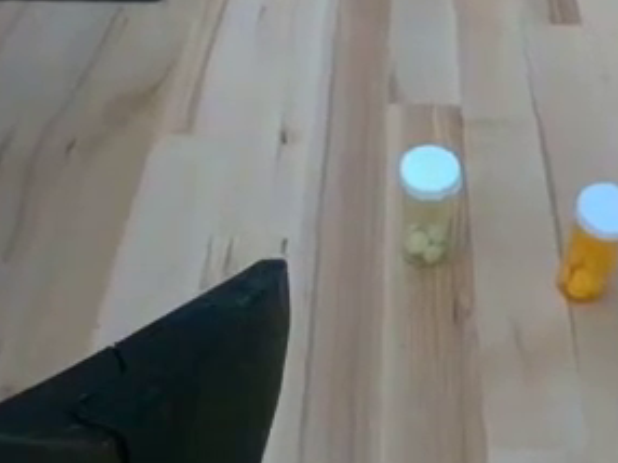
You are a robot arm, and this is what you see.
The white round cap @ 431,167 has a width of 1 inch.
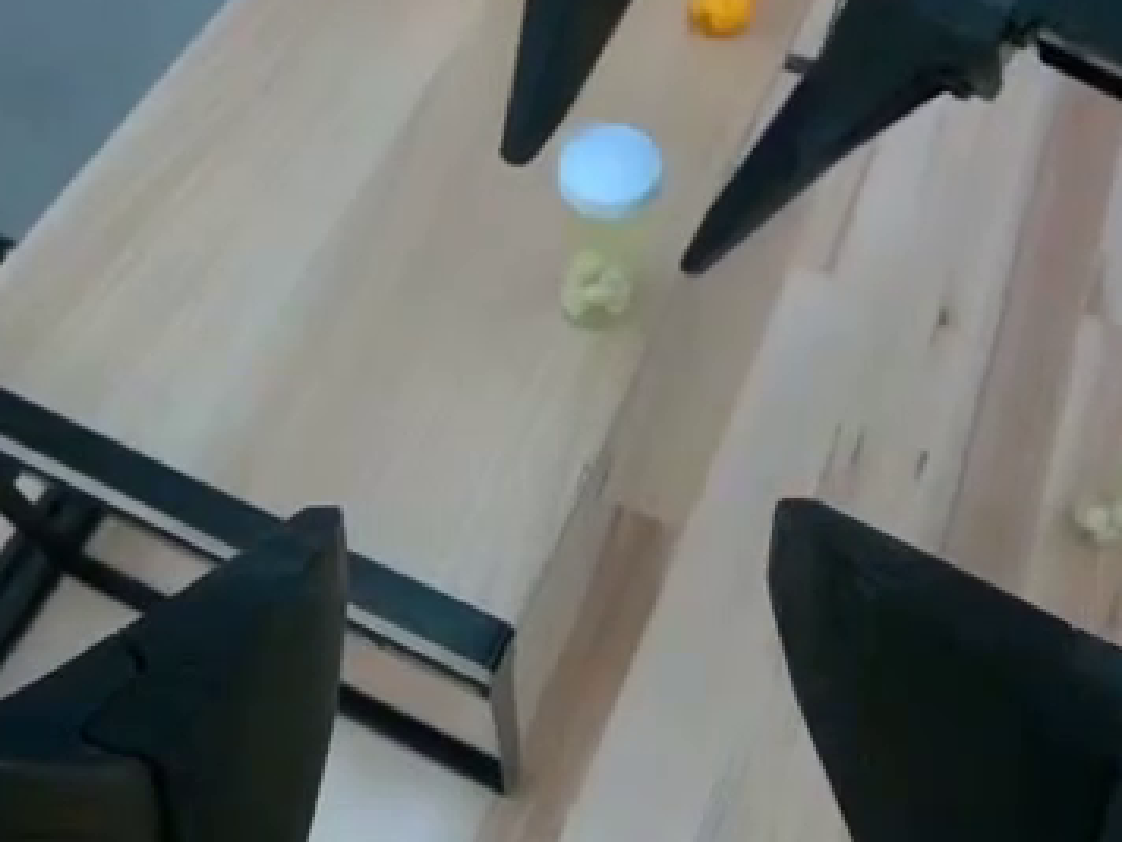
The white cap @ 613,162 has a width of 1 inch.
